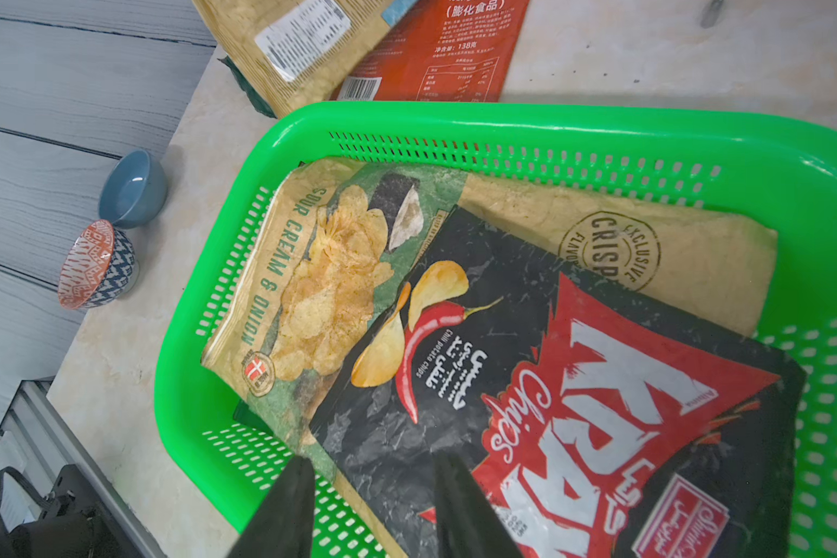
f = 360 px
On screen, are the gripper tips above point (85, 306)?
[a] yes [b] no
b

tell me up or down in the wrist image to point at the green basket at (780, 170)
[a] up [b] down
a

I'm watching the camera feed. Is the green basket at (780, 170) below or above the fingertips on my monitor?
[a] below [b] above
b

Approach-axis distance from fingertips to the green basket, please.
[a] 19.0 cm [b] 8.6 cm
b

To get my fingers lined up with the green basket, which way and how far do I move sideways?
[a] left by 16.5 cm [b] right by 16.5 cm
b

